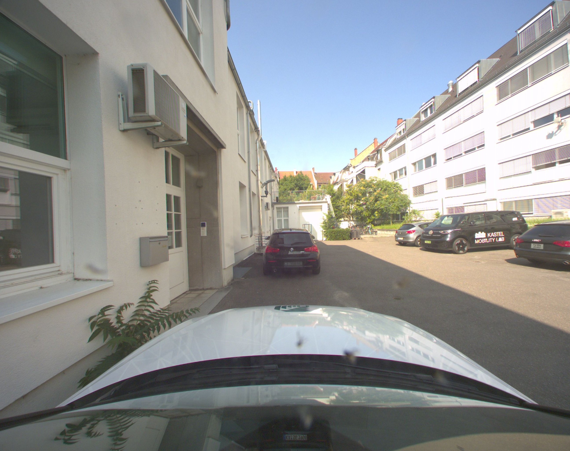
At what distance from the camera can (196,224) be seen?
17.0 ft

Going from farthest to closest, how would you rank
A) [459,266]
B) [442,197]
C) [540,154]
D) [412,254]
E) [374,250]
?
[442,197] → [540,154] → [374,250] → [412,254] → [459,266]

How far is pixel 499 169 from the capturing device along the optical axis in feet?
56.4

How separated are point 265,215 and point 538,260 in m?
14.5

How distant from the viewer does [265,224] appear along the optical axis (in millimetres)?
16203

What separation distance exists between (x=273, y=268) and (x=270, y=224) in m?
15.7

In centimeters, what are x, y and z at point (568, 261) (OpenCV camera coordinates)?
(762, 101, 581)

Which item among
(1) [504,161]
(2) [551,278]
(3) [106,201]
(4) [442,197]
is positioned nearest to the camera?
(3) [106,201]

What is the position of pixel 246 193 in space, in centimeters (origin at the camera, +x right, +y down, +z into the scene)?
(-211, -149, 1062)

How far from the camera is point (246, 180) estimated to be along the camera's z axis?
35.3 feet

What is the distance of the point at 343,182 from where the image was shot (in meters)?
48.0

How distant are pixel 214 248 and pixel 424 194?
91.4ft

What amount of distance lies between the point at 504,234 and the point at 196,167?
530 inches

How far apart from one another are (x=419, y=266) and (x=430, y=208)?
21.5 m

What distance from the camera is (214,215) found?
5255 mm

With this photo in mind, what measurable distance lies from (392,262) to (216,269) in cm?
642

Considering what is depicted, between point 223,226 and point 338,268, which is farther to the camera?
point 338,268

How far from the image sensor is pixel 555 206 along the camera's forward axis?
45.3 feet

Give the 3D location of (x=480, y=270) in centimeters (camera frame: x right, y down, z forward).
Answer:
(574, 138, 639)

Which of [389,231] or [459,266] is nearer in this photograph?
[459,266]

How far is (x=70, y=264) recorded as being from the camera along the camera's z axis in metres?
2.03

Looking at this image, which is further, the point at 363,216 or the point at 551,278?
the point at 363,216

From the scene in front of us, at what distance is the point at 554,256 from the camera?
5975 millimetres
